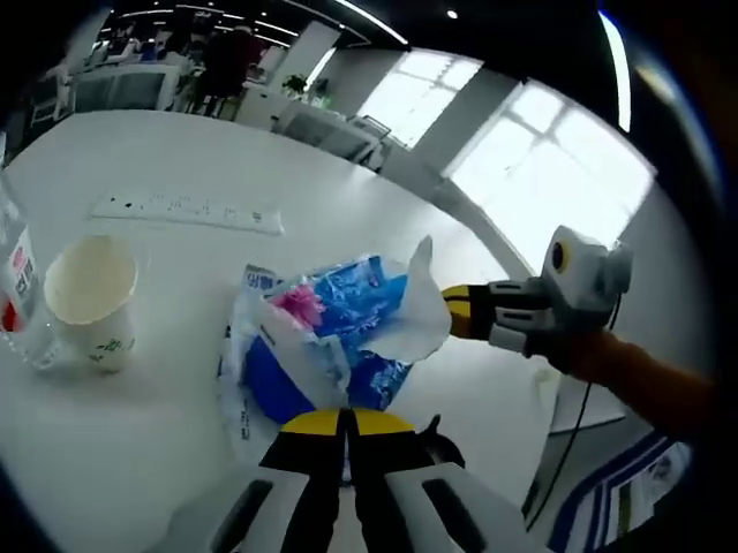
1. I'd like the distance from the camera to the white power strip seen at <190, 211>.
262 mm.
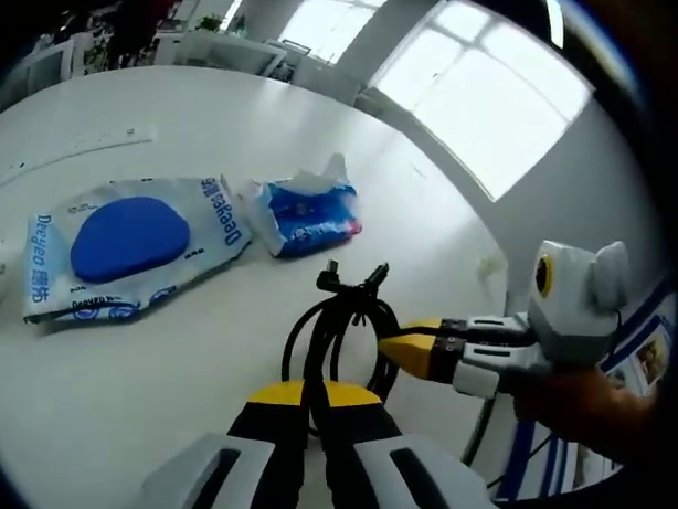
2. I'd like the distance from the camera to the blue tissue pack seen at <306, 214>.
245 mm.
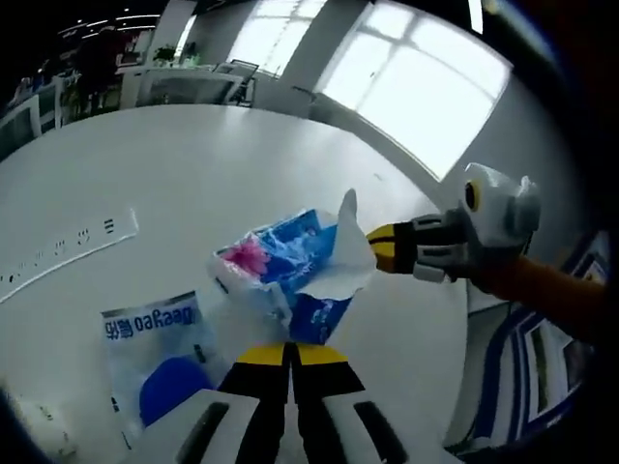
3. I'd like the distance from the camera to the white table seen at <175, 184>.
275 mm.
